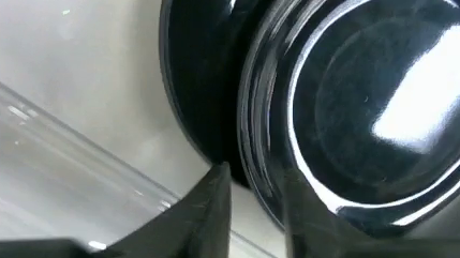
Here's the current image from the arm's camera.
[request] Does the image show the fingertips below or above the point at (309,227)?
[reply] In the image, the fingertips are above the point at (309,227).
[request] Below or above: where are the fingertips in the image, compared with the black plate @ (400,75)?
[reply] In the image, the fingertips are below the black plate @ (400,75).
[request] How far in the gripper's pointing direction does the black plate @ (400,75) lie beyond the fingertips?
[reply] That'd be 5.5 centimetres.
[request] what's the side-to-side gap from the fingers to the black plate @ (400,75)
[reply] About 6.1 centimetres to the right.
